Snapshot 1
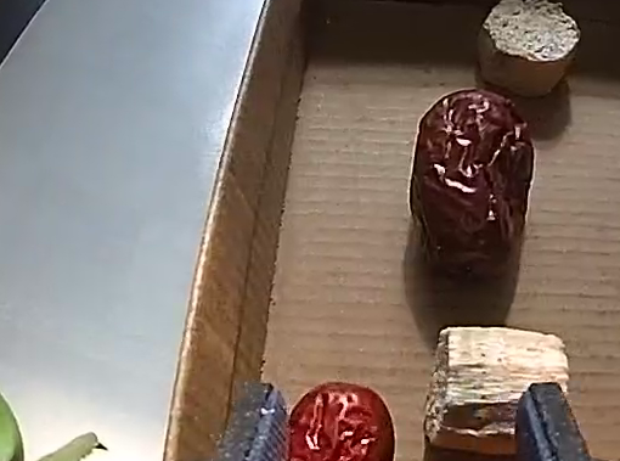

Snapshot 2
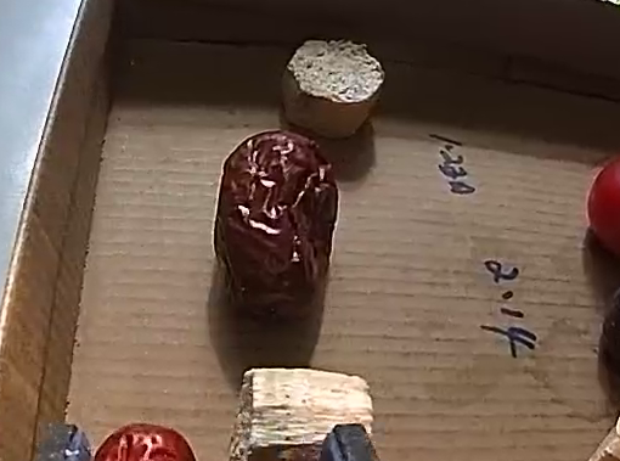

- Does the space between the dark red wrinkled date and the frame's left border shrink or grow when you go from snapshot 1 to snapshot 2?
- shrink
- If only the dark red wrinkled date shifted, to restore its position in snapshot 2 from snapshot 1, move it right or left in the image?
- left
